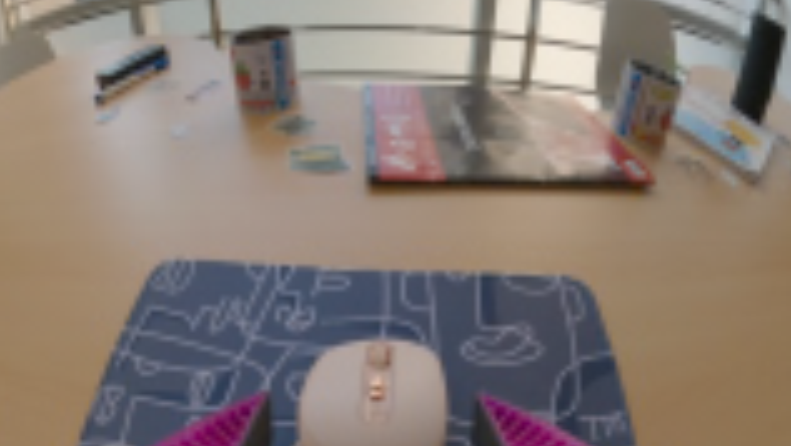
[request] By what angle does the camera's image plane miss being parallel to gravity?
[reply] 40°.
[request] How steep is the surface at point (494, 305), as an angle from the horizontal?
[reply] 1°.
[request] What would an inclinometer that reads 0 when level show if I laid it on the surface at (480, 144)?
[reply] 1°.
